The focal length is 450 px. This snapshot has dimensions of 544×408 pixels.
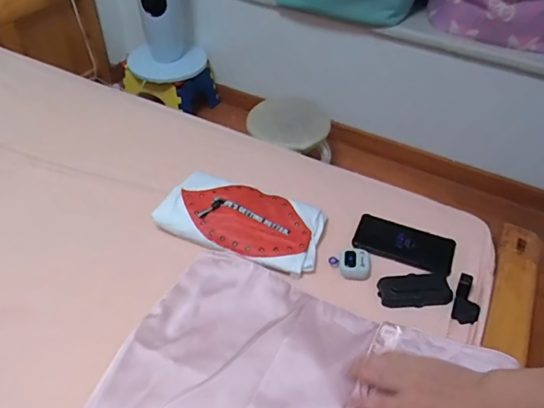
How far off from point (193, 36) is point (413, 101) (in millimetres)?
891

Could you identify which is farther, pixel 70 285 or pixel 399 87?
pixel 399 87

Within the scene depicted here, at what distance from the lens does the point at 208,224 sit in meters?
0.77

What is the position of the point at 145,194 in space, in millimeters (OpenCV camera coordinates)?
(-239, -18, 852)

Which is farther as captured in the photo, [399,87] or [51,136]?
[399,87]

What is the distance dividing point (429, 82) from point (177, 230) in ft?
3.92

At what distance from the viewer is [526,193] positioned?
1.51 m

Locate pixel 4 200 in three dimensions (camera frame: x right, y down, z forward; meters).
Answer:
(-0.485, -0.007, 0.817)

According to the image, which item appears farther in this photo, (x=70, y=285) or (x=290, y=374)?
(x=70, y=285)

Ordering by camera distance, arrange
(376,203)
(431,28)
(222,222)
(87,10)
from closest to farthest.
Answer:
(222,222) < (376,203) < (431,28) < (87,10)

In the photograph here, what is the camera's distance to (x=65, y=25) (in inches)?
65.68

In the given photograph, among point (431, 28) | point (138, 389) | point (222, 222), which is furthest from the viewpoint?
point (431, 28)

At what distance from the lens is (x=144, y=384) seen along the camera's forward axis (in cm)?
59.2

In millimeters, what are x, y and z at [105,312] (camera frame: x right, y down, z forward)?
(-260, 168, 700)

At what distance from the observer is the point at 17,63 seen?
114.9cm

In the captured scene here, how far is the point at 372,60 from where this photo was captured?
1635 millimetres

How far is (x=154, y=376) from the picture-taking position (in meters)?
0.60

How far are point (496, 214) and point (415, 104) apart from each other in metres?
0.51

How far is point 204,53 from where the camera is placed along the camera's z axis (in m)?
1.81

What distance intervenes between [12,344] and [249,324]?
34.8 centimetres

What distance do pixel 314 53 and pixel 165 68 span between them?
58.4 centimetres

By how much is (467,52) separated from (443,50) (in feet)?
0.25

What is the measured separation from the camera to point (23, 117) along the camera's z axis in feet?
3.31
